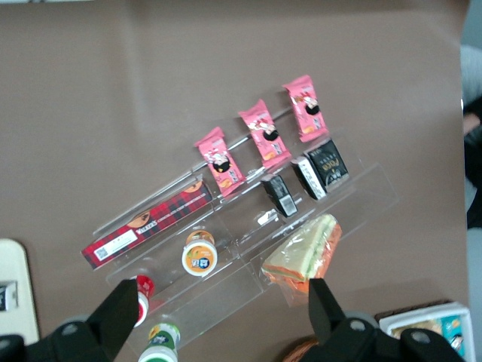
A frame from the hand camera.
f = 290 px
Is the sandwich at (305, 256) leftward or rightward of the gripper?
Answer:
Right
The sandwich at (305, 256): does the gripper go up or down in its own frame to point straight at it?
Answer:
Down
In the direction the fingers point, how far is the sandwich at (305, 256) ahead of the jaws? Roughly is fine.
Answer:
24 centimeters
